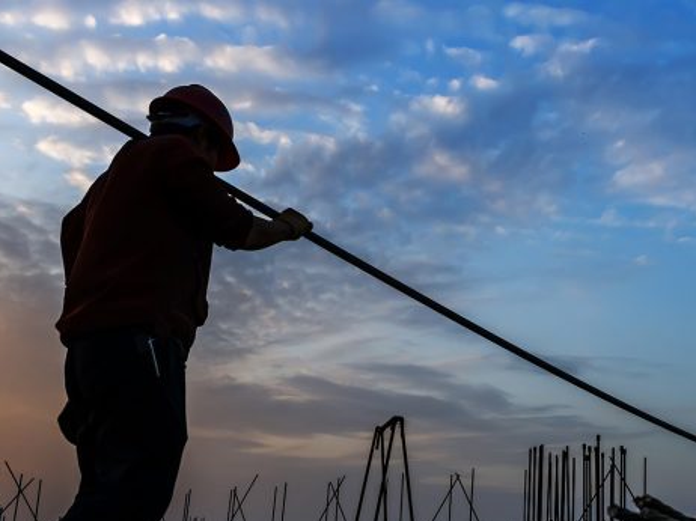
How far away does the worker in red helmet located at (119, 387) sit from the point where this was shot? A rough figure will do.
=> 2.9 metres
distance from the dark jacket located at (146, 241) to the worker in red helmet located at (119, 387)? A rough figure will do.
=> 0.4 metres
Guess the length of the dark jacket located at (146, 241). A rough figure will do.
=> 0.6 metres
Sanity check: how long is the red hard hat located at (210, 115) really? A rough figure will do.
=> 0.3 metres
Work out how far the dark jacket located at (146, 241) is from the camera's viewpoint. A rough figure will do.
=> 3.0 metres
